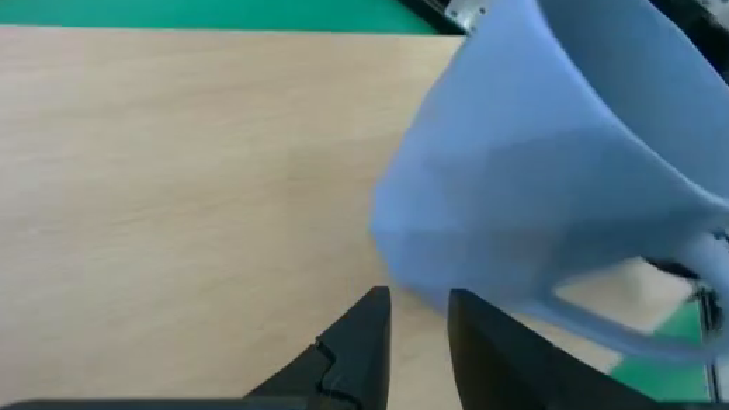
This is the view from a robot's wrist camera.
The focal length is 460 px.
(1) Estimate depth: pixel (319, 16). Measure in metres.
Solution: Somewhere near 0.470 m.
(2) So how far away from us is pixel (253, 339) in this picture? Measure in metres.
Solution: Roughly 0.135 m from the viewpoint.
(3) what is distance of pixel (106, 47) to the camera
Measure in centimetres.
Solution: It's about 16.6 cm away.
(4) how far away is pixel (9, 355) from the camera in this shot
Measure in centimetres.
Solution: The camera is 10.8 cm from pixel (9, 355).
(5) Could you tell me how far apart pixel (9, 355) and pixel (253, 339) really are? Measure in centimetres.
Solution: ~5.8 cm
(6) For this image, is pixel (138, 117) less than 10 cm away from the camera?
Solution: Nope.
